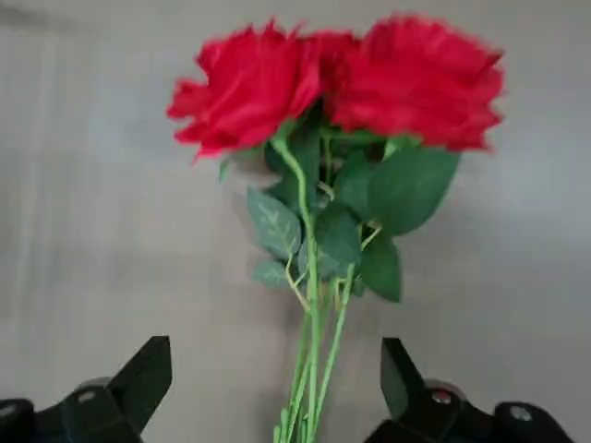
approach-axis distance from the gripper tips to the flowers at pixel x=323, y=92 = 5.4 centimetres.
gripper-frame vertical shift to the flowers at pixel x=323, y=92 = 11.8 centimetres up.
the flowers at pixel x=323, y=92 offset left or right of the jaws = 2.2 centimetres to the right.
